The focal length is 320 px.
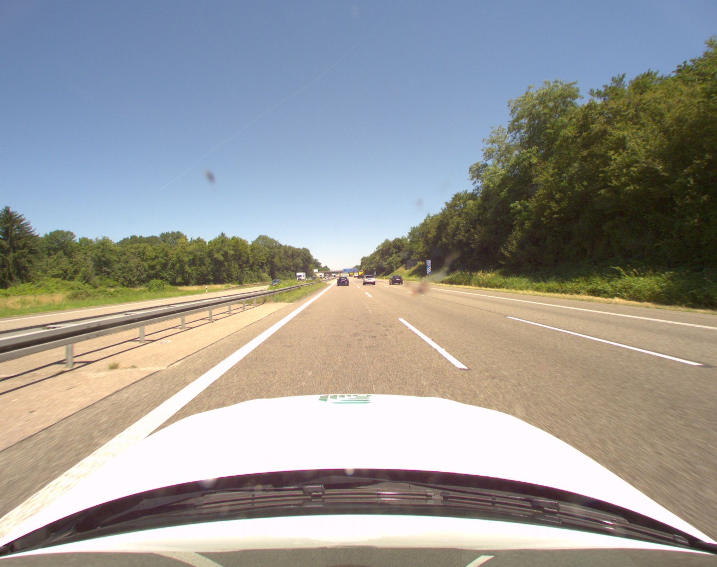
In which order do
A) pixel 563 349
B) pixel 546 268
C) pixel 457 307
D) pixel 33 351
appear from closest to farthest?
pixel 33 351
pixel 563 349
pixel 457 307
pixel 546 268

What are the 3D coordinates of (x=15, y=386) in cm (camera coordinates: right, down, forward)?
(-505, 149, 455)

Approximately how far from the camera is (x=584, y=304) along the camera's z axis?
50.1 ft

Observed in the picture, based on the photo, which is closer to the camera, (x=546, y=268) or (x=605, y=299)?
(x=605, y=299)

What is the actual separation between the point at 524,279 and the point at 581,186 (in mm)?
8379

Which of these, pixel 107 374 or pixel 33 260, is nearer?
pixel 107 374

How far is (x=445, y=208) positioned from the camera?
60.6 m

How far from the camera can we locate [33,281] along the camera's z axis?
180ft

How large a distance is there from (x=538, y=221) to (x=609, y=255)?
8780 mm

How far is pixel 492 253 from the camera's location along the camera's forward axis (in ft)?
140

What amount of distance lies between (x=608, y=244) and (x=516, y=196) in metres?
12.8

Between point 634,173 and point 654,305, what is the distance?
948cm

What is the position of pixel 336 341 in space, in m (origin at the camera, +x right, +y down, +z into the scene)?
(-0.52, 1.31, 7.47)

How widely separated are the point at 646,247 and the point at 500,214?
18984 millimetres

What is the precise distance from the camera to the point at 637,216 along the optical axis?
2115cm

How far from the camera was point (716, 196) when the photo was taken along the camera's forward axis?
1658 cm

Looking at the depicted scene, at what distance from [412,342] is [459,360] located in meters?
1.59

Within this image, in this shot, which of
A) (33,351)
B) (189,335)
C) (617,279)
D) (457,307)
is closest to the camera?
(33,351)

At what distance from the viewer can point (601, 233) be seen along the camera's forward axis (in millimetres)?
24404

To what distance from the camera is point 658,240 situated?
1996cm

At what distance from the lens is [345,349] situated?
6678 millimetres

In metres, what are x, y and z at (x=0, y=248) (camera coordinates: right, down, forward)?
(-61.61, -5.98, 52.15)

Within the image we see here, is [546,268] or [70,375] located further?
[546,268]
